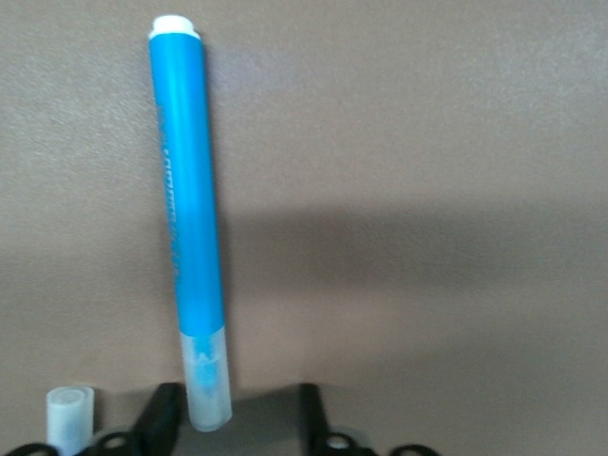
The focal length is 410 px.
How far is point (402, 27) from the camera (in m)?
0.13
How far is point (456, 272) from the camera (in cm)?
14.4
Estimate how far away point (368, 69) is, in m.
0.13
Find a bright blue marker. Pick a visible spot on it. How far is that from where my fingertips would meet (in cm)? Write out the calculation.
Where the fingertips would meet: at (242, 408), depth ≈ 16.4 cm
Bright blue marker: at (187, 215), depth ≈ 12.8 cm
Forward = object depth − fingertip depth = 12.8 − 16.4 = -3.6 cm
Right of the fingertips ≈ -1.5 cm
Down from the fingertips ≈ -7.3 cm
Total distance = √(forward² + right² + down²) = √((-3.6)² + (-1.5)² + (-7.3)²) = 8.3 cm
